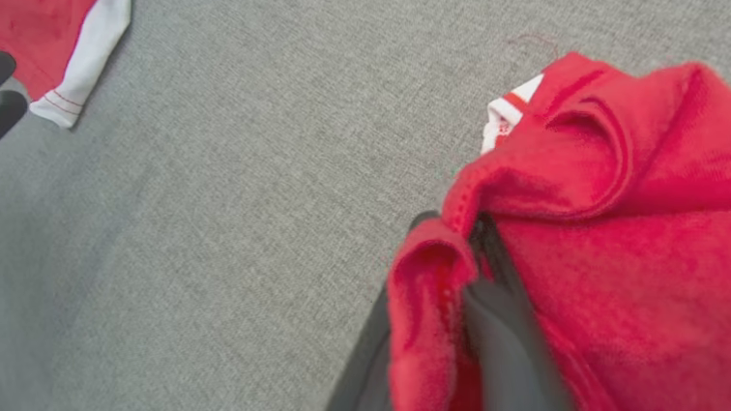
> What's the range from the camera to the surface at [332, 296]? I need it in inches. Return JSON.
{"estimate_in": 6.6}
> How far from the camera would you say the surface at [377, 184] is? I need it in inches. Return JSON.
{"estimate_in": 6.8}
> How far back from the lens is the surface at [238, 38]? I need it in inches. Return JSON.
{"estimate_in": 9.3}
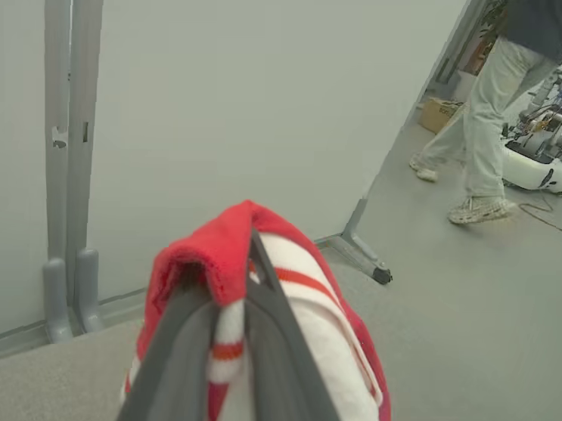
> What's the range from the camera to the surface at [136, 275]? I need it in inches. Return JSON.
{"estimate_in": 31.3}
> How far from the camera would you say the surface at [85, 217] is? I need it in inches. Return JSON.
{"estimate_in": 24.4}
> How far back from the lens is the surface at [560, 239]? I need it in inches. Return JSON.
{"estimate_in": 94.5}
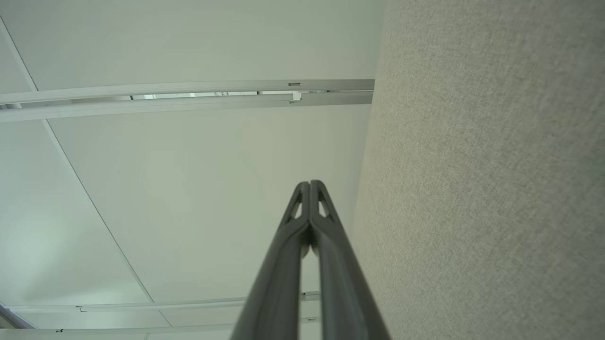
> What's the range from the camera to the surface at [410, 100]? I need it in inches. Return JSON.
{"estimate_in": 9.6}
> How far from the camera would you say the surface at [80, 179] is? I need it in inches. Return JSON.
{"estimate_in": 31.2}
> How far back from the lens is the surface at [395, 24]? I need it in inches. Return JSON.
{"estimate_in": 11.2}
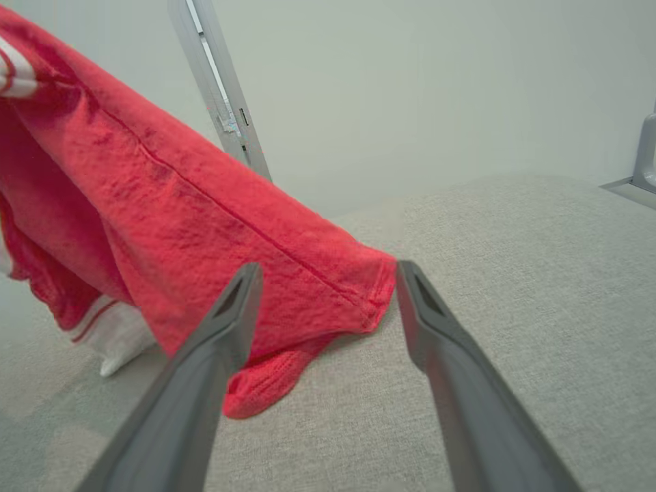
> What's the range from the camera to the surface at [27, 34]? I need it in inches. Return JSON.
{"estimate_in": 7.3}
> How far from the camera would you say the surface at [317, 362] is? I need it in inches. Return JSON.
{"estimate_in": 9.6}
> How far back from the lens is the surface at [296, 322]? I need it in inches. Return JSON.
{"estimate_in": 9.2}
